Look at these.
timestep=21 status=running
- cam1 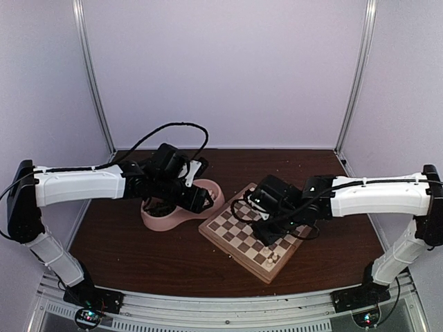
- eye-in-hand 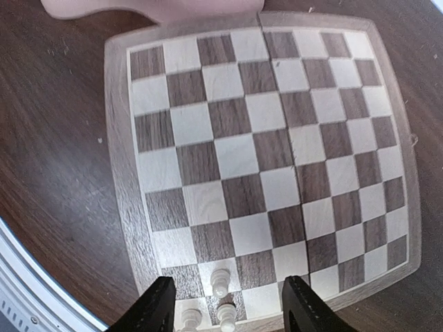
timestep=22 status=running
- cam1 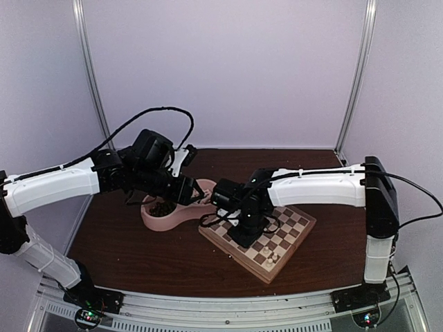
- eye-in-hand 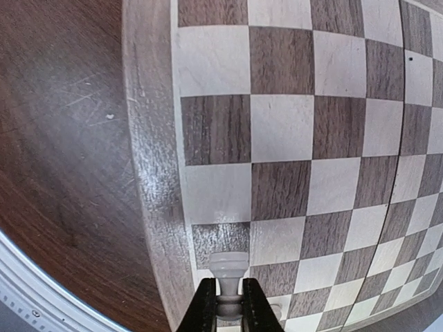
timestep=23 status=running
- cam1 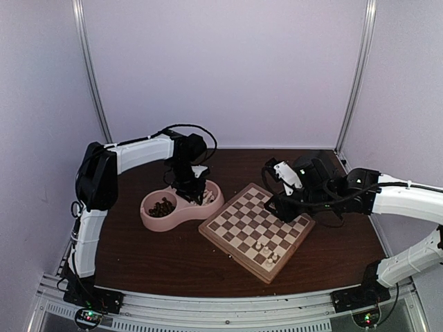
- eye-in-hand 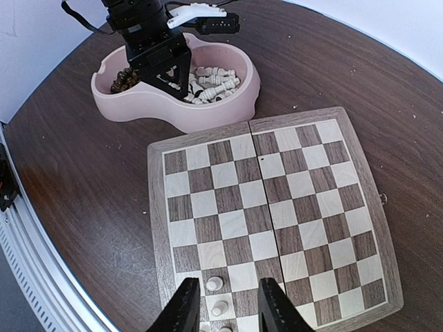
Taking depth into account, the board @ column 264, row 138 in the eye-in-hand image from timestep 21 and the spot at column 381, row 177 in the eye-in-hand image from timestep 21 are 12 cm apart.
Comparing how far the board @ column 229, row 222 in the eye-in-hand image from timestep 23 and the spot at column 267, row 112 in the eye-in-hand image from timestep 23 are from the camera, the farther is the spot at column 267, row 112 in the eye-in-hand image from timestep 23.
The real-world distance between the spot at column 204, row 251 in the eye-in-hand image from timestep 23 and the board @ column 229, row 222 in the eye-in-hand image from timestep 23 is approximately 4 cm.
